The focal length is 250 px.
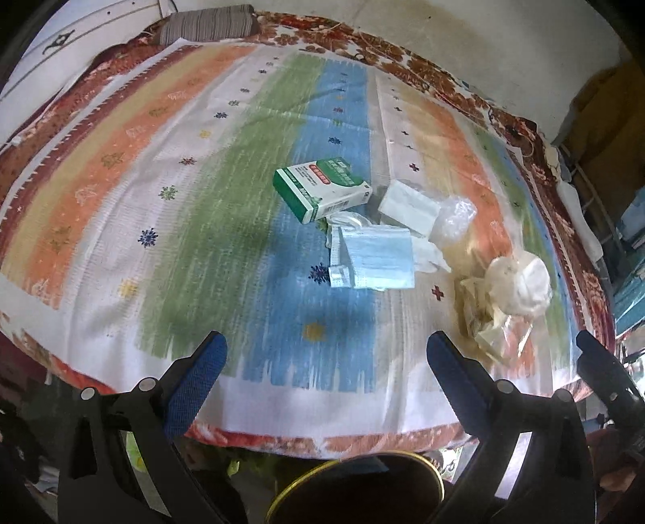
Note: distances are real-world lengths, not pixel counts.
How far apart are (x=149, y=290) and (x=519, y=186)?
2.771ft

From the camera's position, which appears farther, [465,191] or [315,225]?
[465,191]

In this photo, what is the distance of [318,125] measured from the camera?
355 millimetres

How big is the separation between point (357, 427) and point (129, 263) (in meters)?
0.260

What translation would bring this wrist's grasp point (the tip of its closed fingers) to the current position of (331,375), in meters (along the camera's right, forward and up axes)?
(0.005, 0.067, -0.058)

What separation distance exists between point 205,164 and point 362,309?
0.248 meters

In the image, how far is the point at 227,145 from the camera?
28.2 centimetres

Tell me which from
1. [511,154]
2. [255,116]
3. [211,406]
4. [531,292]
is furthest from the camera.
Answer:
[511,154]

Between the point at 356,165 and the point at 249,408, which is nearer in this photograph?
the point at 249,408

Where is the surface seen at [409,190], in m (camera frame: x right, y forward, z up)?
(0.088, 0.242, 0.080)

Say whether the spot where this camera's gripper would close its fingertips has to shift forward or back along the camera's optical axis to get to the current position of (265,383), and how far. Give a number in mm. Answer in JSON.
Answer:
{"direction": "forward", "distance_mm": 49}

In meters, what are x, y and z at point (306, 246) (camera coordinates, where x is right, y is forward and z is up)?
(-0.020, 0.247, 0.020)

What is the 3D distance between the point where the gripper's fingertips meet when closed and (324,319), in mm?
89

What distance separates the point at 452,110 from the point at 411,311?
0.757 metres

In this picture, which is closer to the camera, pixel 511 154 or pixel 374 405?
pixel 374 405

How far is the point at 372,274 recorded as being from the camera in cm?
21.7

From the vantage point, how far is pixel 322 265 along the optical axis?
243mm

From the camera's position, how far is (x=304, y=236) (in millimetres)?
252

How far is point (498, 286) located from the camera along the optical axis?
0.242 m

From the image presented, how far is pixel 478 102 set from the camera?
68.8 centimetres

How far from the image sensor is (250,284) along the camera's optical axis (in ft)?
0.700

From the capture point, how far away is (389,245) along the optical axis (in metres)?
0.239

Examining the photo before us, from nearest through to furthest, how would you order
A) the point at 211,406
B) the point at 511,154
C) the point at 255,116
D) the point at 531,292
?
the point at 211,406, the point at 531,292, the point at 255,116, the point at 511,154

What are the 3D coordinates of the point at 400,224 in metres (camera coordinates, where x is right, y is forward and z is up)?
(0.082, 0.260, 0.046)

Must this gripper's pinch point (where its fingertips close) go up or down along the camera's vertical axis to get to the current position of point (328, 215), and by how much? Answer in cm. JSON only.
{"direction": "up", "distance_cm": 9.1}

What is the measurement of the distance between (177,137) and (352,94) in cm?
37.4
